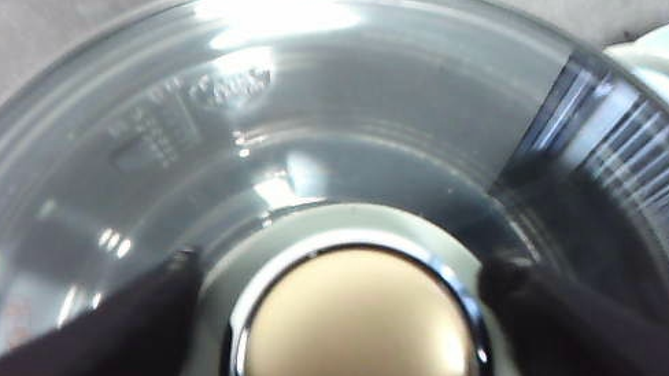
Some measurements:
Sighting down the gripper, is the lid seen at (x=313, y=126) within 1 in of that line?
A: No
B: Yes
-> B
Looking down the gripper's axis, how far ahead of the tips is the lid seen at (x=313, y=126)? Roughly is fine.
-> 4 in
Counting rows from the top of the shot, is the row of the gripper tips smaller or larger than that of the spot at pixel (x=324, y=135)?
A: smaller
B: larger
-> B
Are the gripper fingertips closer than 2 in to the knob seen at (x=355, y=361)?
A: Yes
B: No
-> A
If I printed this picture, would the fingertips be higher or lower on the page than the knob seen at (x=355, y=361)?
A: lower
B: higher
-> B
